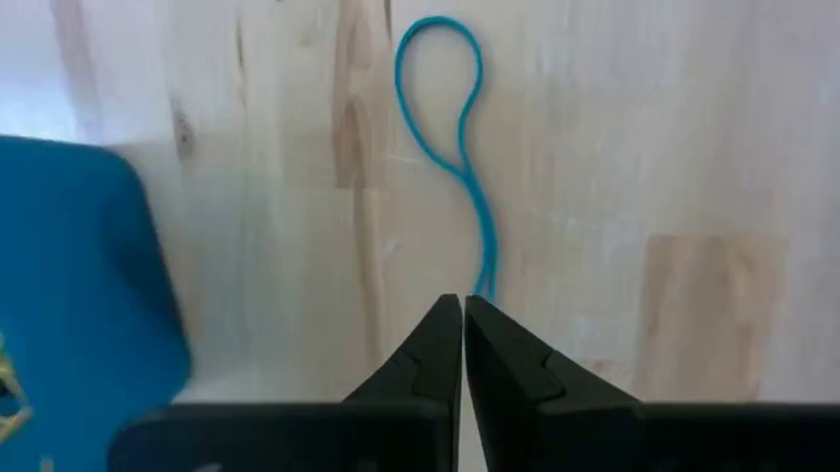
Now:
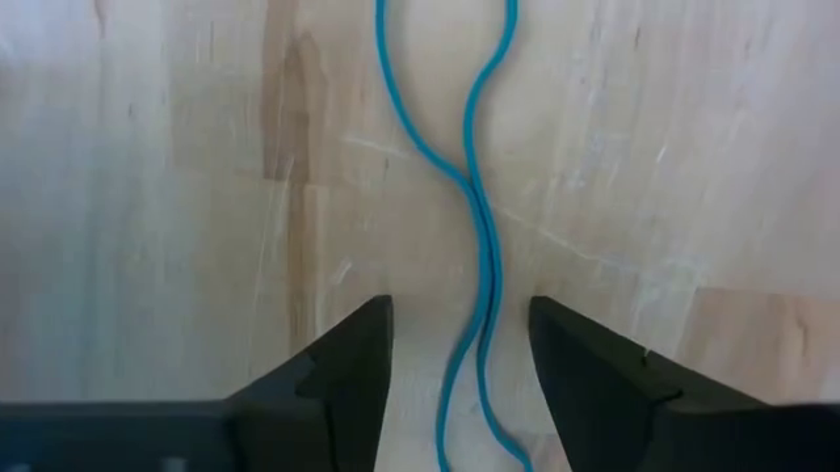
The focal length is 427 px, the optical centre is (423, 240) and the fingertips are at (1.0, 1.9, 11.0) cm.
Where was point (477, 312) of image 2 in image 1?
[484, 263]
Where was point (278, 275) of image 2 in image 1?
[351, 251]
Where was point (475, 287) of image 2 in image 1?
[481, 247]
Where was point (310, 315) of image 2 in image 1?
[374, 277]
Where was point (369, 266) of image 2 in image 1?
[409, 239]
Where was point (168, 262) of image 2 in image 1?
[286, 250]
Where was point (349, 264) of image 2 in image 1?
[396, 238]
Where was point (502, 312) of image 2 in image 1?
[501, 264]
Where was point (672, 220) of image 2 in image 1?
[618, 190]
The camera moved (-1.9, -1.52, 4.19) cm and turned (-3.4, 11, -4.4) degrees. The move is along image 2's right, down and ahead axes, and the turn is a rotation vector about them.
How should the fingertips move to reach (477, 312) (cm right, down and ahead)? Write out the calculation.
Same point in image 1: (484, 263)
Lens distortion: small
Corrected for the turn = (484, 263) rotated by (3.4, -11, 4.4) degrees = (401, 239)
Shift in x = 401 - 477 = -76 px
Pixels from centre = 401 - 423 = -22 px
Depth = (focal length * move right - pixels from centre * move ahead) / shift = (427 * (-1.9) - (-22) * 4.19) / (-76) = (-811.3 - (-92.18)) / (-76) = -719.12 / (-76) = 9.5 cm
Right of the camera = (x - centre x) * depth / focal length = (477 - 423) * 9.5 / 427 = 1.2 cm
Down from the camera = (y - centre y) * depth / focal length = (312 - 240) * 9.5 / 427 = 1.6 cm
From the fingertips = (right, down, depth) - fingertips = (1.2, 1.6, 9.5) - (1.0, 1.9, 11.0) = (0.2, -0.3, -1.5) cm
Between the fingers? yes
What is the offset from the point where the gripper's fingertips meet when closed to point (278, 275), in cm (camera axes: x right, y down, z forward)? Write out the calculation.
Same point in image 1: (351, 251)
Lens distortion: small
Corrected for the turn = (351, 251) rotated by (3.4, -11, 4.4) degrees = (263, 216)
Shift in y = 216 - 275 = -59 px
Pixels from centre = 216 - 240 = -24 px
Depth = (focal length * move down - pixels from centre * move ahead) / shift = (427 * (-1.52) - (-24) * 4.19) / (-59) = (-649.04 - (-100.56)) / (-59) = -548.48 / (-59) = 9.3 cm
Right of the camera = (x - centre x) * depth / focal length = (278 - 423) * 9.3 / 427 = -3.2 cm
Down from the camera = (y - centre y) * depth / focal length = (275 - 240) * 9.3 / 427 = 0.8 cm
From the fingertips = (right, down, depth) - fingertips = (-3.2, 0.8, 9.3) - (1.0, 1.9, 11.0) = (-4.2, -1.1, -1.7) cm
Between the fingers? maybe
